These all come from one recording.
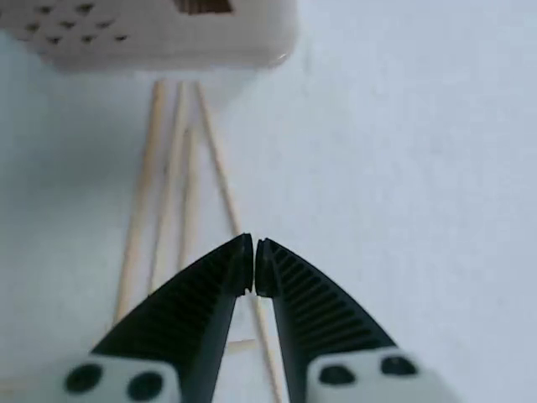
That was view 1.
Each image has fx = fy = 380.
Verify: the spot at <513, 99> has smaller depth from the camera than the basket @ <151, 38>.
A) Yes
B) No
B)
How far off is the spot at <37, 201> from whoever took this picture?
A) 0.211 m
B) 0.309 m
A)
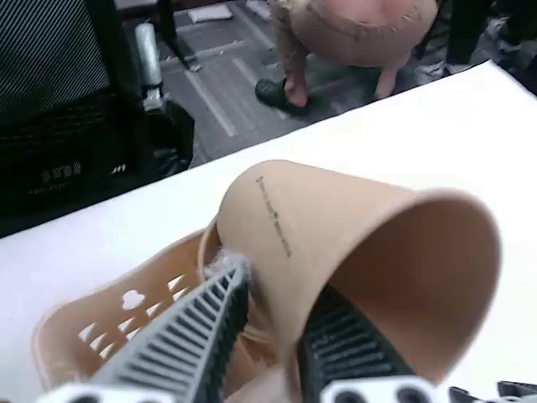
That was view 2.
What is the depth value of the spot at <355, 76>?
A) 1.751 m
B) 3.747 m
A)
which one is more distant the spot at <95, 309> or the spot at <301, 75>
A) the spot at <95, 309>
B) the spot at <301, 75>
B)
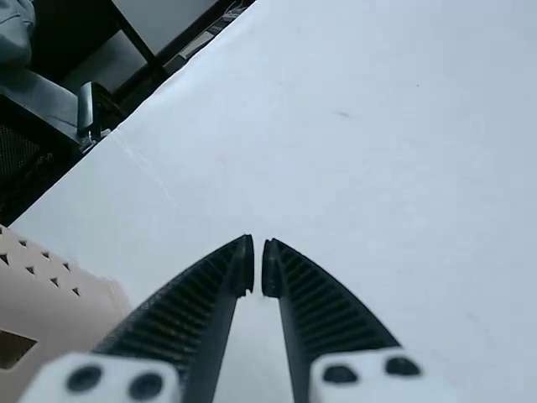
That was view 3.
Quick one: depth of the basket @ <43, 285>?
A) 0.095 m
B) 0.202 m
B)
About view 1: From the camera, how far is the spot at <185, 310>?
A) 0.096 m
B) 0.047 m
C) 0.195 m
A)
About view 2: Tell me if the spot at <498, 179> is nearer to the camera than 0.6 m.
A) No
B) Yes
B)
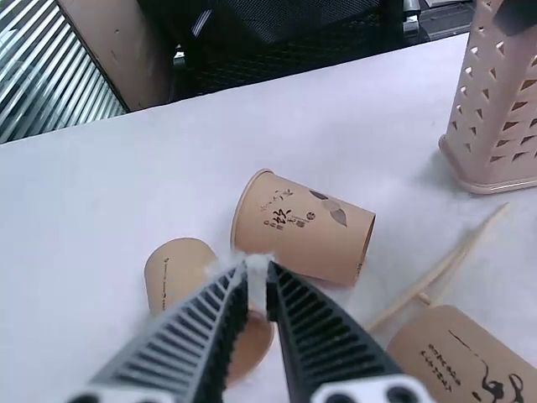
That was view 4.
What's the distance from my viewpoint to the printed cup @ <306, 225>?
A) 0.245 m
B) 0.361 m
A)
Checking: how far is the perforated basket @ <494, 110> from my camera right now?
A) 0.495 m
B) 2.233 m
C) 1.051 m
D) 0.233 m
D)
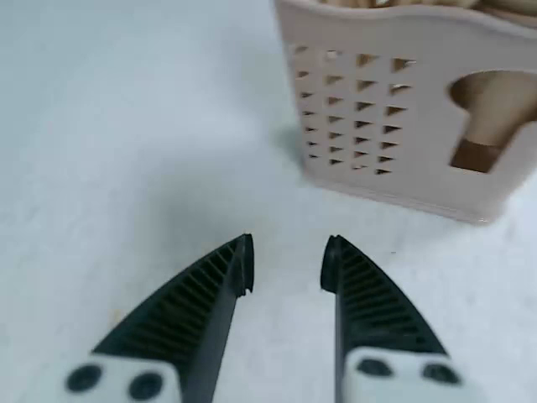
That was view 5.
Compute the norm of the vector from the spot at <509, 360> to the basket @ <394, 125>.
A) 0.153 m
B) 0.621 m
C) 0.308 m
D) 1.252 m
A)
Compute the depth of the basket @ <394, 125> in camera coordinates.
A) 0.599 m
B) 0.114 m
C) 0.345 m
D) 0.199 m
D)
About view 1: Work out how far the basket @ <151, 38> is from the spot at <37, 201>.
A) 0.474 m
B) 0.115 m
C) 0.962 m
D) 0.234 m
B)
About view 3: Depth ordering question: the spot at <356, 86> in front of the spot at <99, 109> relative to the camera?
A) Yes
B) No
A)
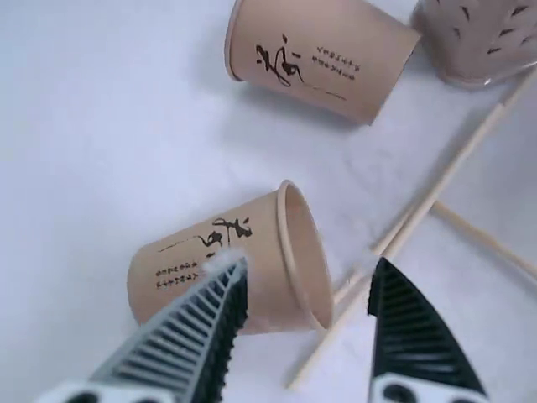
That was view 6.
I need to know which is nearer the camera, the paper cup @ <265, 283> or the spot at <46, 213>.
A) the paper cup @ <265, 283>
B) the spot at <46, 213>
A)
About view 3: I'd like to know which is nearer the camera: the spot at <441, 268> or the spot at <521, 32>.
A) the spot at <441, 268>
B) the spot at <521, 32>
A)
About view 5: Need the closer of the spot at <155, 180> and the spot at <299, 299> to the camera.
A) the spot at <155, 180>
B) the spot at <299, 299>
B)
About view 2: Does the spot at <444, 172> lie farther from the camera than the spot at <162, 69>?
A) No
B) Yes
A)
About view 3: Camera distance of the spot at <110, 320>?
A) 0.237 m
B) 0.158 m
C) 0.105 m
A)
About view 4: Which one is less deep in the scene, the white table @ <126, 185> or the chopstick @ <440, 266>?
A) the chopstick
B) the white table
A)
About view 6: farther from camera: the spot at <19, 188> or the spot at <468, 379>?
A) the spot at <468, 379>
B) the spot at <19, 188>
B)
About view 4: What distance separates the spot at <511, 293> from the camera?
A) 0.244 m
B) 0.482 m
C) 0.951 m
A)
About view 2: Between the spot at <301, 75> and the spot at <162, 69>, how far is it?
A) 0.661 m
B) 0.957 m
A)
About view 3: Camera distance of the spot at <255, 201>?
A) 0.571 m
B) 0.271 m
B)
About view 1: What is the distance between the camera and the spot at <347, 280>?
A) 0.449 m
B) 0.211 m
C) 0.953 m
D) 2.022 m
B)
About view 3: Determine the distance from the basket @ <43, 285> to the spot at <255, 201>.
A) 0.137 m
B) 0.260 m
A)
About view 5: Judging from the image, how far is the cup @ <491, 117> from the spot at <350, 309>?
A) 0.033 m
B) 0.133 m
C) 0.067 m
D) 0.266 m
B)
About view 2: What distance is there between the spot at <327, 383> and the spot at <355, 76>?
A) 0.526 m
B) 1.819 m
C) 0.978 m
B)
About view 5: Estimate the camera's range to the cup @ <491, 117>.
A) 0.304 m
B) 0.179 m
B)
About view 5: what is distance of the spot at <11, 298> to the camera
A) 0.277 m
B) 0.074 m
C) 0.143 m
A)
